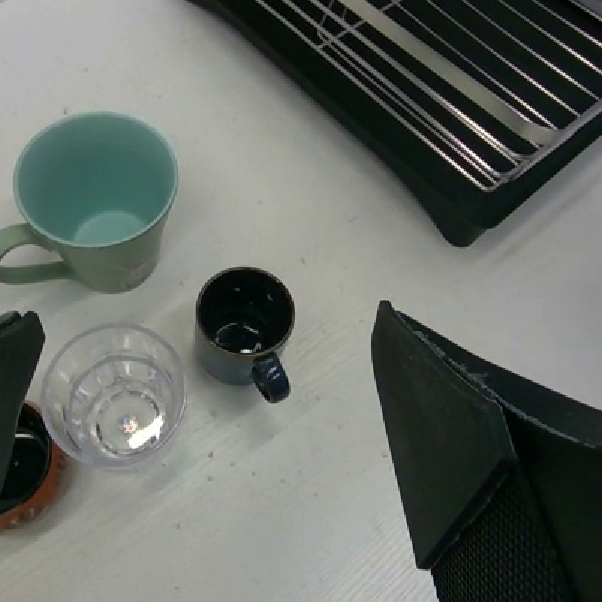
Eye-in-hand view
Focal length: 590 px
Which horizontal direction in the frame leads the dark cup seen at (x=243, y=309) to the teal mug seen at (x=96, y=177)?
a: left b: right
a

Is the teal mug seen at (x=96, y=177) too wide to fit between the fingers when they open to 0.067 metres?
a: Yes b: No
a

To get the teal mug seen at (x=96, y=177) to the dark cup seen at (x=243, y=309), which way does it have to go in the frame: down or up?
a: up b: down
b

